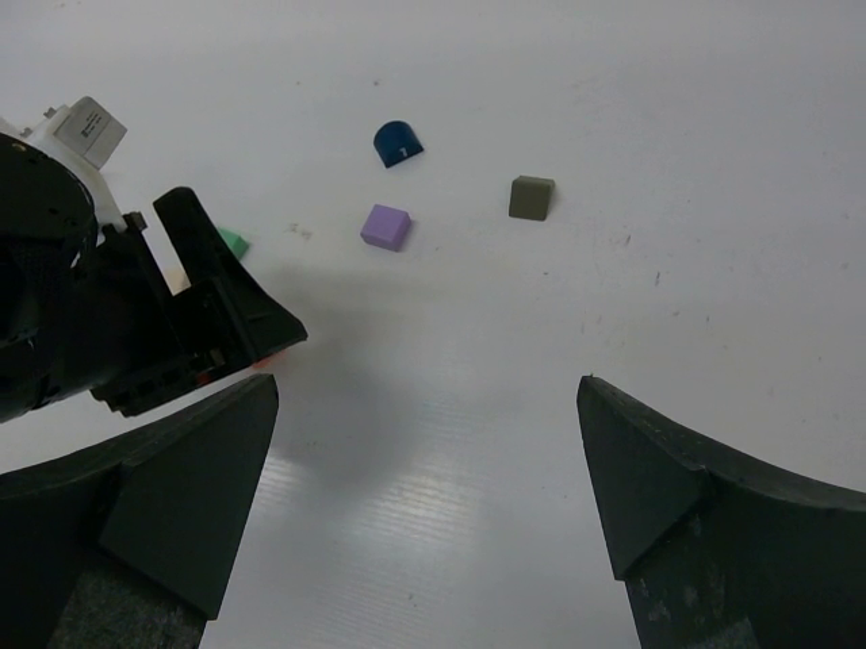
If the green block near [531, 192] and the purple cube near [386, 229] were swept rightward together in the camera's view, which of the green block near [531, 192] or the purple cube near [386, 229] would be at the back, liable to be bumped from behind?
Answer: the purple cube
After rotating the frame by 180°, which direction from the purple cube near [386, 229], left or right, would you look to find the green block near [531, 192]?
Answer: left
